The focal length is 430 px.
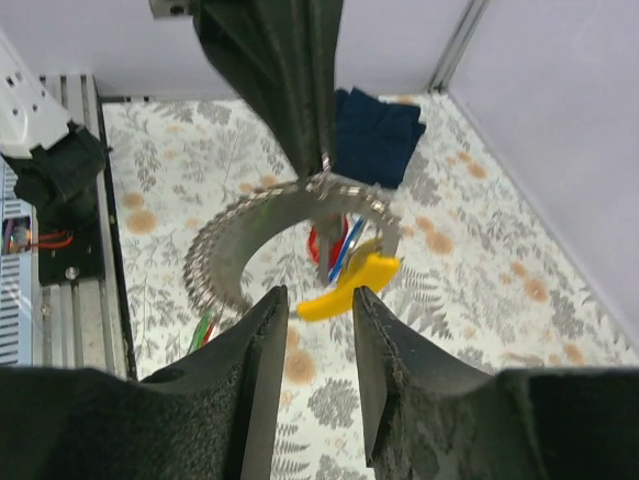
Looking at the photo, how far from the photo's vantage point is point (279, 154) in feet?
2.393

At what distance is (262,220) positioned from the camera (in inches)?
7.31

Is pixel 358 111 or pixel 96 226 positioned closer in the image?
pixel 96 226

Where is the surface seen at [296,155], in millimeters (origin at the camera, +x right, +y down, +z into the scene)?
(-9, -35, 176)

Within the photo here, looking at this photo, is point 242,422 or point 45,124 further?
point 45,124

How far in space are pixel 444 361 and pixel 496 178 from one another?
828 millimetres

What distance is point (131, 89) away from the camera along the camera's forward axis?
0.779 meters

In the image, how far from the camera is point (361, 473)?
1.546ft

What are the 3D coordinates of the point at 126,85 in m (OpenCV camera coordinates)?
(-0.347, -0.279, 0.772)

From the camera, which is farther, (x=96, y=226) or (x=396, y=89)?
(x=396, y=89)

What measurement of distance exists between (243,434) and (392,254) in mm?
155

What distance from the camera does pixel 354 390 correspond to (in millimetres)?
524

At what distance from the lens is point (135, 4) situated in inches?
26.15

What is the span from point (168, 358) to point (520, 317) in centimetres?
50.3

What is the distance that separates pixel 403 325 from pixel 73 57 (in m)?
0.801

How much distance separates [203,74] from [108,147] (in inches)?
9.87

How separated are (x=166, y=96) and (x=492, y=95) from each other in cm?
64.3

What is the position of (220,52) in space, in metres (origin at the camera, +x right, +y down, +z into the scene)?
(-0.043, -0.082, 0.187)

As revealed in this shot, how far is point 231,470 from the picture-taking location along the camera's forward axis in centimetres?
6.7

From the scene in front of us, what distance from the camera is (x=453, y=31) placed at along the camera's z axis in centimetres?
90.9

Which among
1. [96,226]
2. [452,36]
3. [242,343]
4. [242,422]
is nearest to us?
[242,422]

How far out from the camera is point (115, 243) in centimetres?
57.2

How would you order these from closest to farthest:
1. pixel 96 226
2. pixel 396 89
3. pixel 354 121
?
1. pixel 96 226
2. pixel 354 121
3. pixel 396 89
